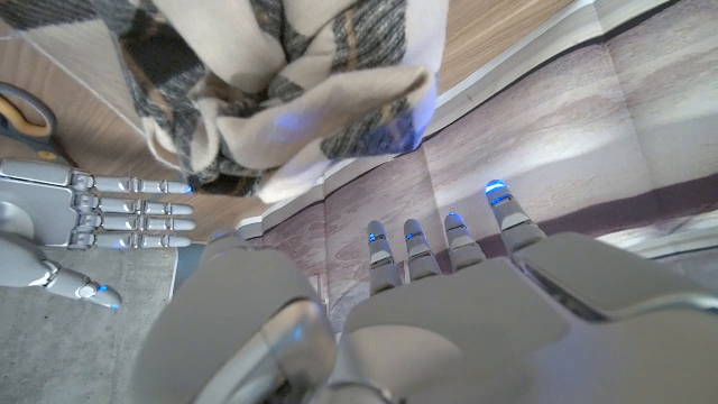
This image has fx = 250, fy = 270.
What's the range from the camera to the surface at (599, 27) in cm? roughly 28.3 cm
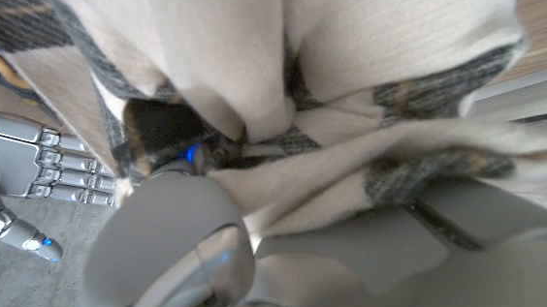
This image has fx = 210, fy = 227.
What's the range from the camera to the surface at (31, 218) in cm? roughly 59.7 cm
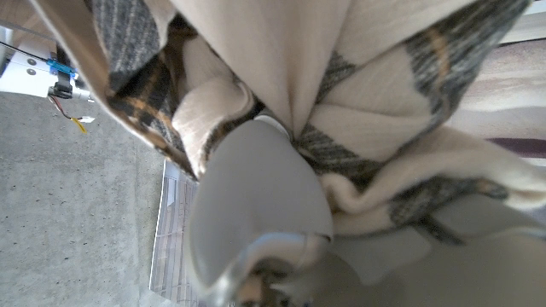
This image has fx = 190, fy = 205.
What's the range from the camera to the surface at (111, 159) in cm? roughly 76.3 cm
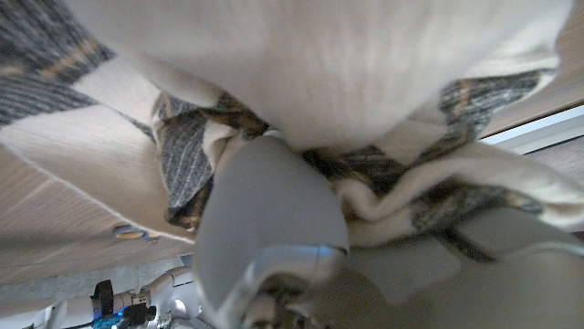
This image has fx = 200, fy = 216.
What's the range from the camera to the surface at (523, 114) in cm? roughly 41.0 cm
